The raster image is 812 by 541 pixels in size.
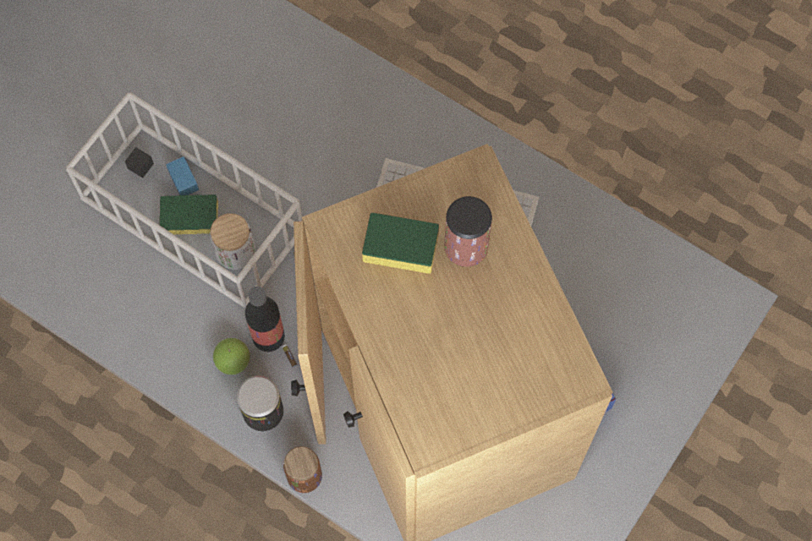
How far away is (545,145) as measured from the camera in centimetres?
389.6

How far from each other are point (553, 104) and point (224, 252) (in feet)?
4.488

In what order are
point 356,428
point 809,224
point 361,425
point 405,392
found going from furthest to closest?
point 809,224, point 356,428, point 361,425, point 405,392

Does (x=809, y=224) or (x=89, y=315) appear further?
(x=809, y=224)

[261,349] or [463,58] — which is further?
[463,58]

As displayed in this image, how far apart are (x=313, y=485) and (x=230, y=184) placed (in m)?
0.609

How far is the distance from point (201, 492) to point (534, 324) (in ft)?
4.978

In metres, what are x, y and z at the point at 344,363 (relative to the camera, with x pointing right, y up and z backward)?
(-0.111, -0.169, -2.833)

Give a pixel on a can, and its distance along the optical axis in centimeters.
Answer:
(260, 403), 270.5 centimeters

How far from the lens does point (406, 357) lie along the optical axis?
228.1cm

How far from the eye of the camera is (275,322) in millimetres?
2729

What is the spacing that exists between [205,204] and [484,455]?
35.82 inches

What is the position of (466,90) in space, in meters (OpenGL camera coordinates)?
(0.153, 0.456, -3.950)

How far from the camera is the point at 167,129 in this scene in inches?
118.38

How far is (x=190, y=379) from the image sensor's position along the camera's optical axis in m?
2.834

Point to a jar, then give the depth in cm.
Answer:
[232,241], 281.2 cm

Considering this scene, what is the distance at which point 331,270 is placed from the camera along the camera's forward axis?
2328 mm

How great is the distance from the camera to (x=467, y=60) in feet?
13.053

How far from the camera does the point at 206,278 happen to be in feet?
9.475
